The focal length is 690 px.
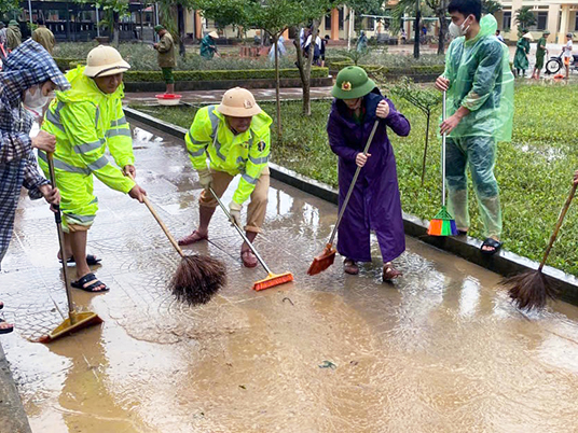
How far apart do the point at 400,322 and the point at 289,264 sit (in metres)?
1.30

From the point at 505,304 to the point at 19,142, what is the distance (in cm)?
317

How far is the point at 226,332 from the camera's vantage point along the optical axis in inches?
167

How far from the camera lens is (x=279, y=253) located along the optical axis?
5644 mm

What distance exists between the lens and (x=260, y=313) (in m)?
4.49

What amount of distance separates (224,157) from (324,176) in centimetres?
244

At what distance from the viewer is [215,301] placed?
15.4 ft

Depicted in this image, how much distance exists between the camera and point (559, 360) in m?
3.83

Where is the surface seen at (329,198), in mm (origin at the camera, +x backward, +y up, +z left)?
(-7072, 182, -418)

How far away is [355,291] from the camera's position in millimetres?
4867

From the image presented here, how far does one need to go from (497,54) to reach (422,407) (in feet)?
8.74

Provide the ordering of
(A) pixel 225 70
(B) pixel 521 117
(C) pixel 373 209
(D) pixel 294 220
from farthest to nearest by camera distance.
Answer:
(A) pixel 225 70 > (B) pixel 521 117 > (D) pixel 294 220 > (C) pixel 373 209

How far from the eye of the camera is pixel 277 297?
4.73 meters

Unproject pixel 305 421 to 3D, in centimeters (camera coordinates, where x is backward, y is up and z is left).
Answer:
(-331, -99, -8)

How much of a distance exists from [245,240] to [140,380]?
1.61 meters

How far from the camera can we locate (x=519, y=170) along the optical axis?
752 centimetres

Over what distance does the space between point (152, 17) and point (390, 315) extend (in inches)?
1191

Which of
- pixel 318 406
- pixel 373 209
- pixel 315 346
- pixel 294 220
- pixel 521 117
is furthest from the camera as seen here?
pixel 521 117

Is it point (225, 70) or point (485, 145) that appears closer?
point (485, 145)

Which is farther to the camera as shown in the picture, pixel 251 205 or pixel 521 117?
pixel 521 117

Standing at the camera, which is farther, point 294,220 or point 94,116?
point 294,220

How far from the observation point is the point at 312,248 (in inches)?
227

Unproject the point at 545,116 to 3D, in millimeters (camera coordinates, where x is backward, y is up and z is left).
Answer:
(-11356, 1676, -4300)
